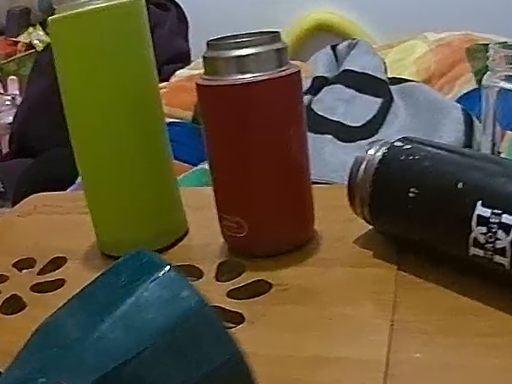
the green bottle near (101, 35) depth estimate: 26.9 cm
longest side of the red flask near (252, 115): 12.8 cm
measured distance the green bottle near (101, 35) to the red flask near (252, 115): 10.2 cm
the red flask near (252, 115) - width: 5.7 cm
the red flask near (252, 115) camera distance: 27.5 cm
